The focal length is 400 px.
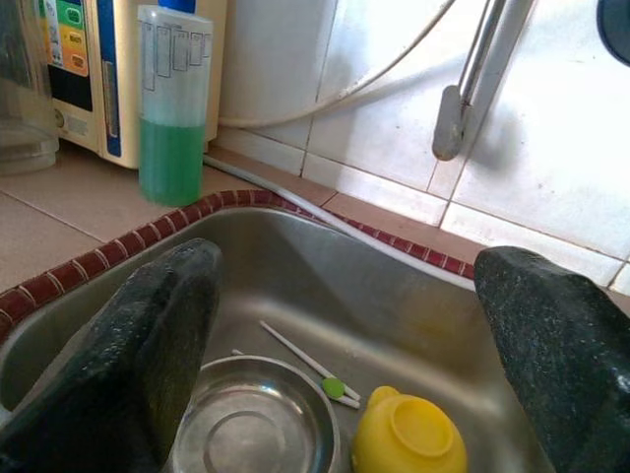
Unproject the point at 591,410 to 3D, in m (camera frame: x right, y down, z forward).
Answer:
(0.043, 0.028, 0.061)

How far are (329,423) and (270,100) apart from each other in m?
0.383

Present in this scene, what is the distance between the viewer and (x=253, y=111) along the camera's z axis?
0.525 m

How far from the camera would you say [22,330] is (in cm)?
24.8

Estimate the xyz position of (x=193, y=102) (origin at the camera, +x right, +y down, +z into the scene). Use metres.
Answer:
(-0.110, -0.115, 0.352)

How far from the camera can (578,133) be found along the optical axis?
393mm

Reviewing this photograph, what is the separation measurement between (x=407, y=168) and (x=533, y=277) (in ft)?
1.343

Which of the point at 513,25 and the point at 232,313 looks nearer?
the point at 513,25

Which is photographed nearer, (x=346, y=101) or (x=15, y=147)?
(x=15, y=147)

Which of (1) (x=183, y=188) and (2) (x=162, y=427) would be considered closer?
(2) (x=162, y=427)

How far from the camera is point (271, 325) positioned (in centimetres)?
49.5

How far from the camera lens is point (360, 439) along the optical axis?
1.204 ft

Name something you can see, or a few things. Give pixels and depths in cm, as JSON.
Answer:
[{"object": "steel bowl", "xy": [252, 419], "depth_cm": 39.2}, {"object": "yellow cup", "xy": [408, 439], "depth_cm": 34.4}]

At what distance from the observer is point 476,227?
46.5 centimetres

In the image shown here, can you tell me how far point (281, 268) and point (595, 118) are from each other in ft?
1.190

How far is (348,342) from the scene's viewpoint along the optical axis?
48.1 centimetres

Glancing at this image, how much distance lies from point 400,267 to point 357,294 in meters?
0.064

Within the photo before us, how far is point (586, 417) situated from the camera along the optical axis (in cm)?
6.2
